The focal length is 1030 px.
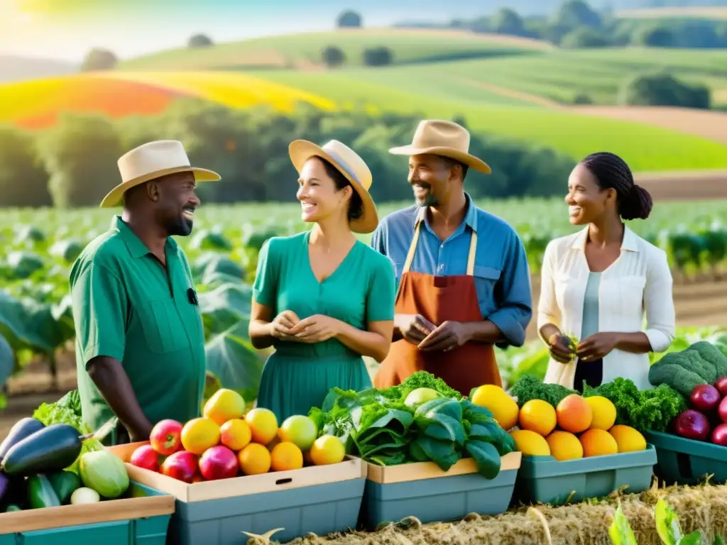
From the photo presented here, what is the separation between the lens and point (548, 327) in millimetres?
4461

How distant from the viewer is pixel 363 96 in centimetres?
4581

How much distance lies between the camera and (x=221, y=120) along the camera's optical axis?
39719 mm

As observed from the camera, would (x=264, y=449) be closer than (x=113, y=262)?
Yes

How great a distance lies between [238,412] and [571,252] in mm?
1945

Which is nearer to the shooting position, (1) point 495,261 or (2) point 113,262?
(2) point 113,262

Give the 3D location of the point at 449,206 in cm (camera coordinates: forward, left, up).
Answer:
(444, -37, 28)

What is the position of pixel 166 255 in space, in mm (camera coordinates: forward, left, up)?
(3836, 737, 65)

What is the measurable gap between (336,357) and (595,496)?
42.4 inches

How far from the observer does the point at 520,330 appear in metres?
4.35

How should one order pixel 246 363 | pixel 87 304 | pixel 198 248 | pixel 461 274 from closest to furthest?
pixel 87 304, pixel 461 274, pixel 246 363, pixel 198 248

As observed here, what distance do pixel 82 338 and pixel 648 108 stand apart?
4347 cm

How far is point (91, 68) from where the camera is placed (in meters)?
40.8

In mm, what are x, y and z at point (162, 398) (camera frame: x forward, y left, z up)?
(3783, 740, -465)

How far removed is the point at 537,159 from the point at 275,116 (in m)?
10.6

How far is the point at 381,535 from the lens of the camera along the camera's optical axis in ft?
9.87

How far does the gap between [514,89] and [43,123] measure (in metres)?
21.3

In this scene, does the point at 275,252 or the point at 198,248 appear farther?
the point at 198,248

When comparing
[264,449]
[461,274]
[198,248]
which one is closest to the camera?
[264,449]

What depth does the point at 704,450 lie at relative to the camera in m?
3.70

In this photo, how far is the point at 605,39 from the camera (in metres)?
48.3

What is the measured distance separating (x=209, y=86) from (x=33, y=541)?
41528mm

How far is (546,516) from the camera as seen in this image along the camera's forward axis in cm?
330
